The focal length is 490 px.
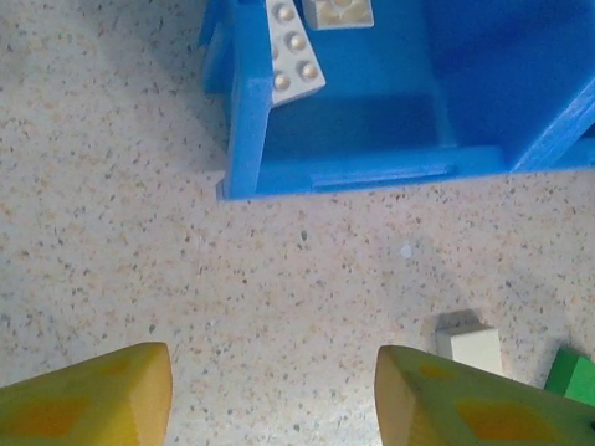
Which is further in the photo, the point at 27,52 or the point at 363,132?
the point at 363,132

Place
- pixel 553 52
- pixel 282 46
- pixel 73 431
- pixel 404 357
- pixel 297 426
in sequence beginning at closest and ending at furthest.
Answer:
pixel 73 431, pixel 404 357, pixel 553 52, pixel 282 46, pixel 297 426

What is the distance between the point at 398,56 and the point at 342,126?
0.056 meters

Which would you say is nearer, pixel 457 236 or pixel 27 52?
pixel 27 52

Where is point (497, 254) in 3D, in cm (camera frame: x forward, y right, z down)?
(30.9, 12.4, 1.9)

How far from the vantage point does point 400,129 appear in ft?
0.937

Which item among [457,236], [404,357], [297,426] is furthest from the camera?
[457,236]

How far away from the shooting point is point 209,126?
0.257m

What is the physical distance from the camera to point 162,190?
0.250 m

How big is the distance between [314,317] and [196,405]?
78 millimetres

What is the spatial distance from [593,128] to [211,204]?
0.256 meters

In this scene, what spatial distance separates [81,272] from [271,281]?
0.099 m

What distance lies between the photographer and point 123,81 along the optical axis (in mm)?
244

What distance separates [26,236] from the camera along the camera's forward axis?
0.760ft

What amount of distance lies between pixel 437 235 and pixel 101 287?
19.4 centimetres

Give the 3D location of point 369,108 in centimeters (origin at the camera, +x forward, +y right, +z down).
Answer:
(28.0, 4.2, -6.6)

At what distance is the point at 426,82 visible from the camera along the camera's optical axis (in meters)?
0.291

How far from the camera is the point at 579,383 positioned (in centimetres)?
30.7

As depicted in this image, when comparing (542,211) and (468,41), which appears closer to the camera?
(468,41)

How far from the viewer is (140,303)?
24.8cm

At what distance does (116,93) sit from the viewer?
0.243 metres

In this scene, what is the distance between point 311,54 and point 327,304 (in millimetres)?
137

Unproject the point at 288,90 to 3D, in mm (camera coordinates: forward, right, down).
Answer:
(246, -5, -68)
